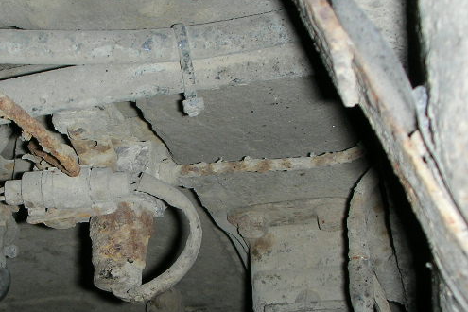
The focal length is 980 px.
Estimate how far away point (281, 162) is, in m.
0.575
